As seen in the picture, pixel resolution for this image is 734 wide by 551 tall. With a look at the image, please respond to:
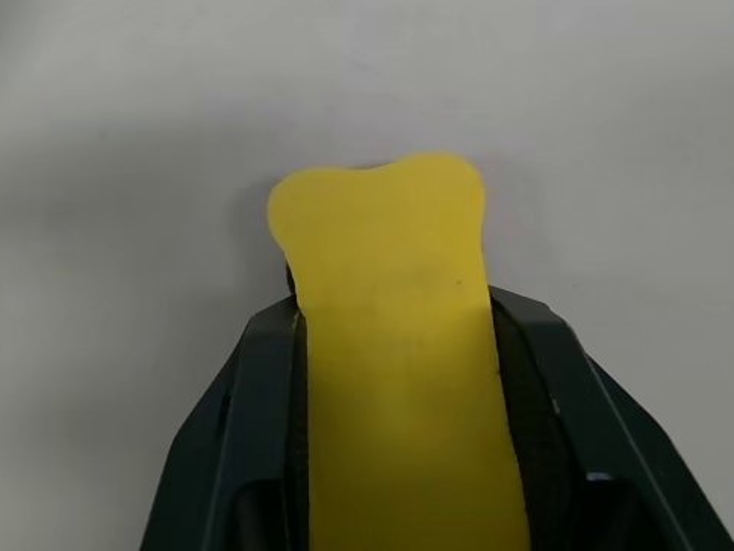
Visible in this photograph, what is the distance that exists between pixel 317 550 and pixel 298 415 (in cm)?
1.8

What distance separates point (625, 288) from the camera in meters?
0.115

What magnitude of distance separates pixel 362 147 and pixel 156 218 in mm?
45

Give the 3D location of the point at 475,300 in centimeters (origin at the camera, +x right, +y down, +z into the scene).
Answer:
(1.6, 0.4, 8.7)

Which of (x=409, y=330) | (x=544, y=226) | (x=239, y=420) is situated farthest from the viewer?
(x=544, y=226)

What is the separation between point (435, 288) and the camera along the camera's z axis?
8.7cm

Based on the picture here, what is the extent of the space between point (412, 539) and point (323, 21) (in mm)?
111

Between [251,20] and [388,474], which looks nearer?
[388,474]

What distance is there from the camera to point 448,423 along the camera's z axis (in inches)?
3.21

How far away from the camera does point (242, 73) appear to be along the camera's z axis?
0.430ft

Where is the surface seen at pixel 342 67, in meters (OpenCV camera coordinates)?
(-0.005, -0.047, 0.132)

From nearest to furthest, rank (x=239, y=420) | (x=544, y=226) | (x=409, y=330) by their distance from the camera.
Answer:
(x=239, y=420), (x=409, y=330), (x=544, y=226)

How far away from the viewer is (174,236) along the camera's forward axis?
0.120 m

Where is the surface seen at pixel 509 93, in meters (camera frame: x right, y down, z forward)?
(0.031, -0.040, 0.130)

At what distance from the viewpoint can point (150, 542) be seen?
57 millimetres

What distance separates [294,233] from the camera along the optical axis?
0.092 metres

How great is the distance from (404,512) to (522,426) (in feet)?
0.061

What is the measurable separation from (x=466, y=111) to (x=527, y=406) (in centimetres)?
7.4

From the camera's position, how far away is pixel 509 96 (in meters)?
0.130

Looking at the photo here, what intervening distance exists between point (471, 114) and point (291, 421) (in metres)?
0.085

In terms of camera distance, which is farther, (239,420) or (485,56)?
(485,56)

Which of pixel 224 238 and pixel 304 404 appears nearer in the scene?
pixel 304 404

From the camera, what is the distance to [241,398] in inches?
2.65
